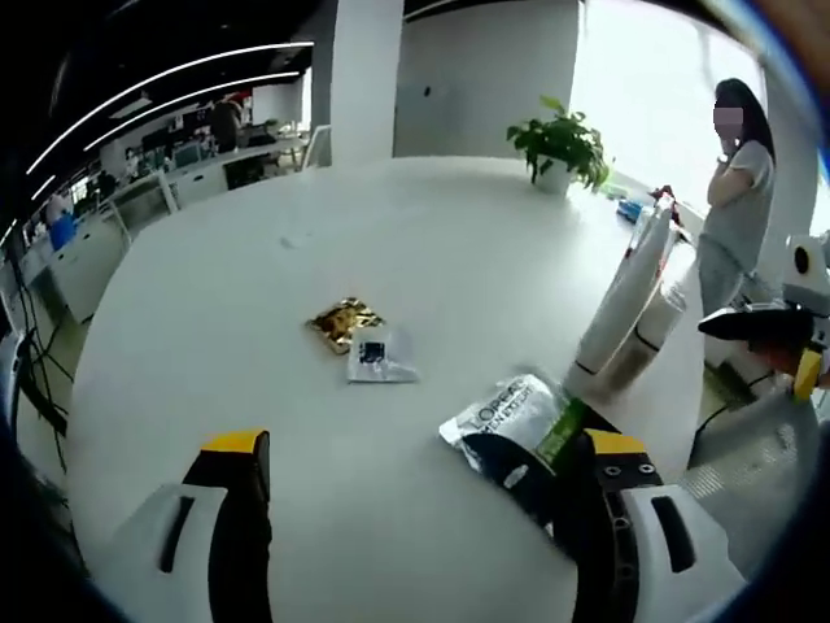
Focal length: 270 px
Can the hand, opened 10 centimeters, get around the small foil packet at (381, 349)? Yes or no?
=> yes
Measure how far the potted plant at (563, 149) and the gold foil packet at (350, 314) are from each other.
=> approx. 86.1 centimeters
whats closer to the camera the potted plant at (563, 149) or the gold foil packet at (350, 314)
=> the gold foil packet
